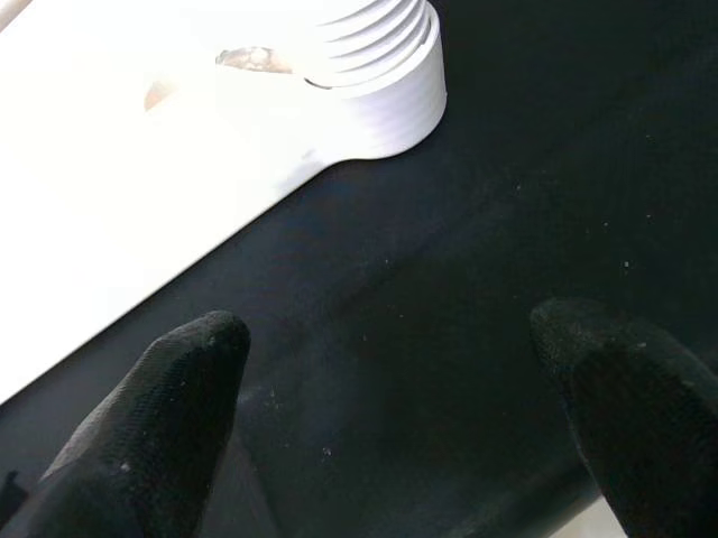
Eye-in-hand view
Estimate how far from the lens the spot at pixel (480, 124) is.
182mm
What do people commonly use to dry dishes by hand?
A dish towel
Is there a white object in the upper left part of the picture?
Yes, a white object fills much of the upper left.
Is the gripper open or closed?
The gripper is open, with its fingers apart.
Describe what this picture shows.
Two dark, fabric-textured gripper fingers reach over a black surface, with a white object that has a ribbed, rounded end at the upper left.
